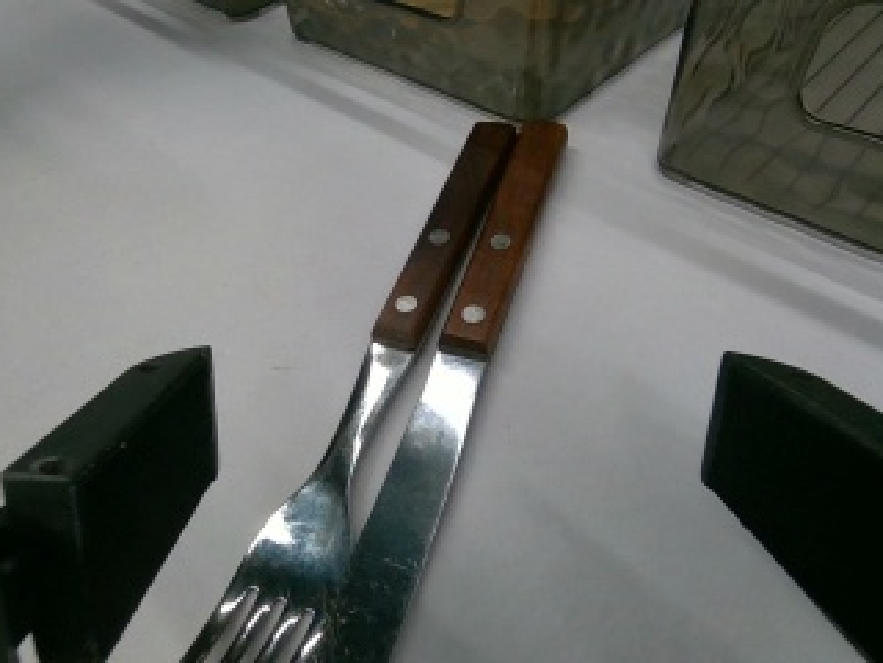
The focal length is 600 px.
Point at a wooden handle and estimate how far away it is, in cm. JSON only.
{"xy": [478, 310], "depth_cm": 15.3}
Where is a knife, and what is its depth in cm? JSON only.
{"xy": [390, 556], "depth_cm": 12.3}
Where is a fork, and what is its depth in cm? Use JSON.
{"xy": [263, 625], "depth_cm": 11.9}
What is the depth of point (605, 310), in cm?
16.1
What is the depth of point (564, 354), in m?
0.153
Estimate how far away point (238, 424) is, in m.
0.152
